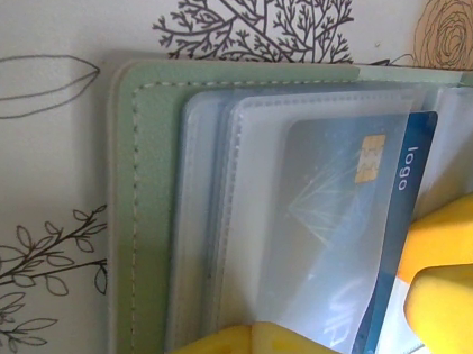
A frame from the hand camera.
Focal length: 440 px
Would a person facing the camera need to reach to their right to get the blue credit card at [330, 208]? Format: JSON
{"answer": "no"}

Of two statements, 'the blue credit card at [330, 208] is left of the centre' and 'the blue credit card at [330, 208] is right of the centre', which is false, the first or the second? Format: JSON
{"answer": "the first"}

